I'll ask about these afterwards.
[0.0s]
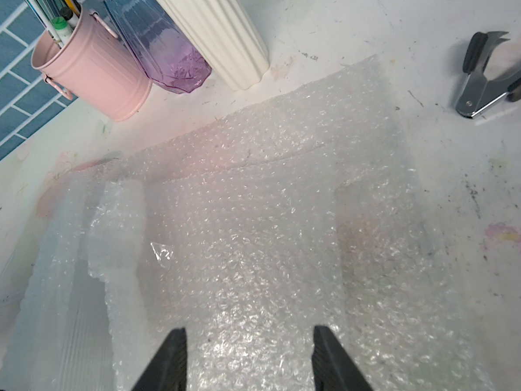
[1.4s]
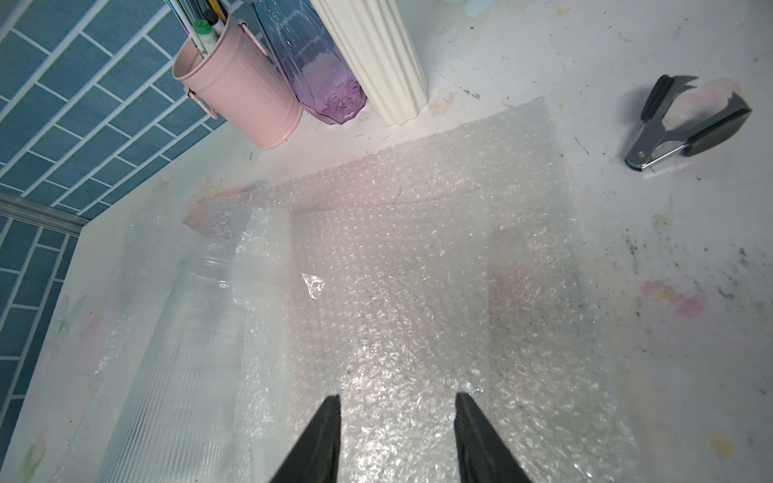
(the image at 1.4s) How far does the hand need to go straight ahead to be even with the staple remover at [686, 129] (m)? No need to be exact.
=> 0.14 meters
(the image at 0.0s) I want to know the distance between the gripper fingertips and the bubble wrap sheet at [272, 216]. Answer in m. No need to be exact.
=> 0.16 meters
